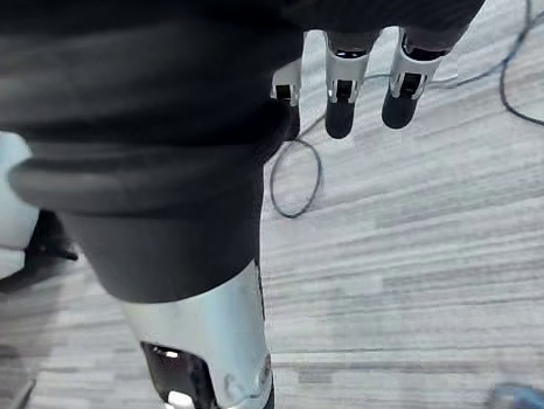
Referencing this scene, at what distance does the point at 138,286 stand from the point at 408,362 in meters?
0.55

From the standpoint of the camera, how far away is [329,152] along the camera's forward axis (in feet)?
2.44

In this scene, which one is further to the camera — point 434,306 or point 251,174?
point 434,306

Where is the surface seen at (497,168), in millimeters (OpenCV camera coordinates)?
(353, -56, 528)

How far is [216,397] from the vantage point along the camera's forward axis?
2.89 inches

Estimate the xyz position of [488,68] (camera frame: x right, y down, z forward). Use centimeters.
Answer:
(38.2, -24.0, 59.3)

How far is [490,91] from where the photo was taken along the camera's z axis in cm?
57.6

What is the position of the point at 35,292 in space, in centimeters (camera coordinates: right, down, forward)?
(-81.2, 30.3, 129.9)

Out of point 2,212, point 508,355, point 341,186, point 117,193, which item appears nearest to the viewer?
point 117,193

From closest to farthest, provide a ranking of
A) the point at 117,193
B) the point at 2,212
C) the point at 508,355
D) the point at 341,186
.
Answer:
the point at 117,193 < the point at 508,355 < the point at 341,186 < the point at 2,212

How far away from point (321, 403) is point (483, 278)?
0.33 meters

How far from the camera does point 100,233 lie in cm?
6.4

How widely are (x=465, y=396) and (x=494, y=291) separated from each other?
0.15 m

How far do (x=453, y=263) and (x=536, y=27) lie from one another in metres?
0.43

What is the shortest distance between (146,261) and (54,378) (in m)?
1.26

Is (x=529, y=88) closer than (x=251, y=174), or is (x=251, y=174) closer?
(x=251, y=174)

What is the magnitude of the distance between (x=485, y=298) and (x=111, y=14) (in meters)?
0.57

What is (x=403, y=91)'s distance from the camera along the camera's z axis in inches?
5.82

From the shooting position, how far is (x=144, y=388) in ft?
2.82

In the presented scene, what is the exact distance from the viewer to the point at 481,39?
61.7cm

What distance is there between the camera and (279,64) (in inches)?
2.49

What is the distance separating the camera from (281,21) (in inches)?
2.32

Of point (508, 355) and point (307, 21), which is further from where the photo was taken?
point (508, 355)
